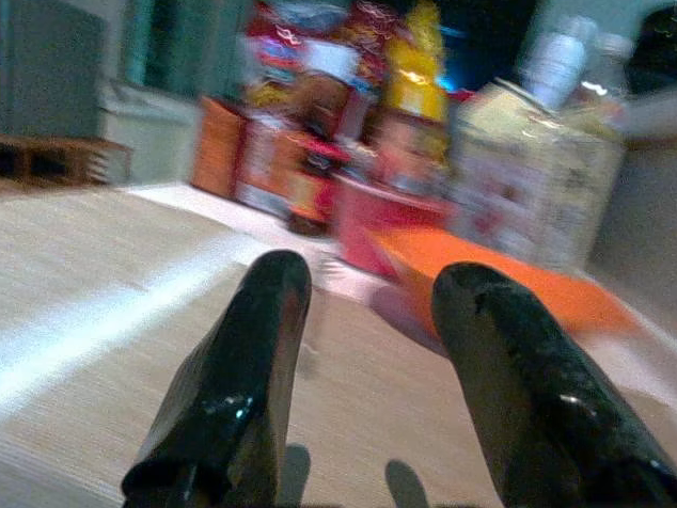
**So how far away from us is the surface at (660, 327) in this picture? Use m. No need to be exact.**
Estimated at 0.37 m.

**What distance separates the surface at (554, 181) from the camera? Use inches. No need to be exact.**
It's roughly 16 in from the lens.

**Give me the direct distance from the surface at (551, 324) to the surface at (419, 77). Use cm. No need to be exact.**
Best guess: 51 cm.

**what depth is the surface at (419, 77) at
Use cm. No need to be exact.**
The camera is 52 cm from the surface at (419, 77).

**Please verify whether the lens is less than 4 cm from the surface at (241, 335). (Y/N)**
N

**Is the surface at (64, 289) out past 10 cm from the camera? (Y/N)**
Y

